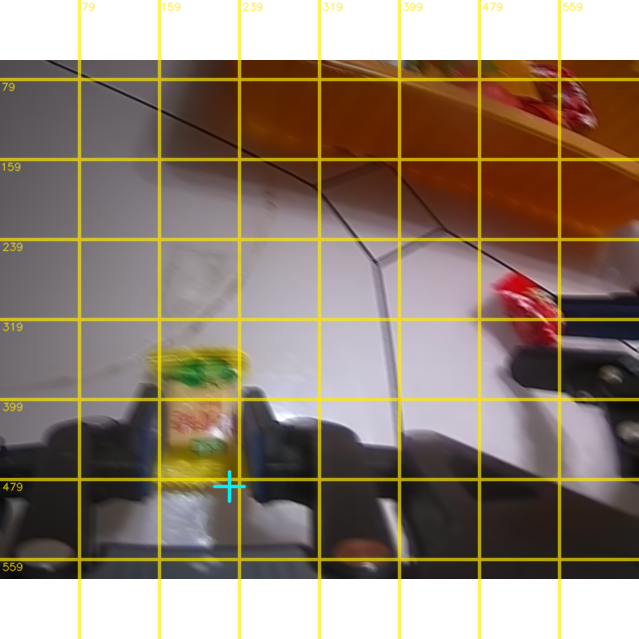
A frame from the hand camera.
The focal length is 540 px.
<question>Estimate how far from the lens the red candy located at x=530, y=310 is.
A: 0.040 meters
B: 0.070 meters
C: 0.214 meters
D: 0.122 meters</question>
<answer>C</answer>
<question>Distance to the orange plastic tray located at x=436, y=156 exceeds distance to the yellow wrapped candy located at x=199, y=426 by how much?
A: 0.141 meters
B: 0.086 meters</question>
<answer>B</answer>
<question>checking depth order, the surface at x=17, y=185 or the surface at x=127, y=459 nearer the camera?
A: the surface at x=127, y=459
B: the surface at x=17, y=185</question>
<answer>A</answer>
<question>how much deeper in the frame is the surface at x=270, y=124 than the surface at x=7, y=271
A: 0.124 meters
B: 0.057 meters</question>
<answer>B</answer>
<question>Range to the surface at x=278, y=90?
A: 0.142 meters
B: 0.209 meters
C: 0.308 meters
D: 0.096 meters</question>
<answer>B</answer>
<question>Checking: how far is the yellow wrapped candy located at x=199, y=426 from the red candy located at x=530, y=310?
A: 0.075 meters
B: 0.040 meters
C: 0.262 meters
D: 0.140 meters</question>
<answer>D</answer>
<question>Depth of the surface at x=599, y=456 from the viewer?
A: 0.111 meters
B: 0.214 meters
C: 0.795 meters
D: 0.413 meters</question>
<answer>B</answer>
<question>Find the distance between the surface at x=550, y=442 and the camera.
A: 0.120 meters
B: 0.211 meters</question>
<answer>B</answer>
